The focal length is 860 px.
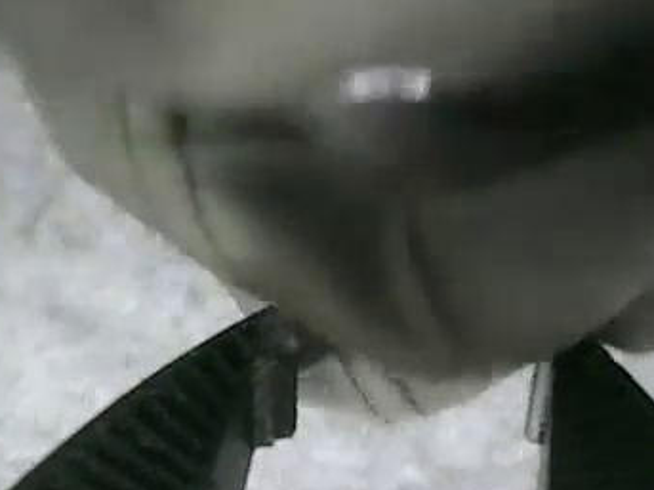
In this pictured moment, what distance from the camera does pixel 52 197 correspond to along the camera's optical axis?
132 mm

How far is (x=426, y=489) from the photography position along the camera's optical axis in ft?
0.618

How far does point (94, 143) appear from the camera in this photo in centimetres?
11.6

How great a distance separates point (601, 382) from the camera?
11.3cm

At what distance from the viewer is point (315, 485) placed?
0.193 meters

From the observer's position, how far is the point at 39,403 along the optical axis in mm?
180

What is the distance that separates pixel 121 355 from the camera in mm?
163

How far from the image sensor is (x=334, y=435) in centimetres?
17.5

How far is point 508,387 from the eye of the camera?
0.509 ft

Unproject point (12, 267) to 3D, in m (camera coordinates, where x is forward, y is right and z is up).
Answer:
(0.147, -0.053, -0.004)
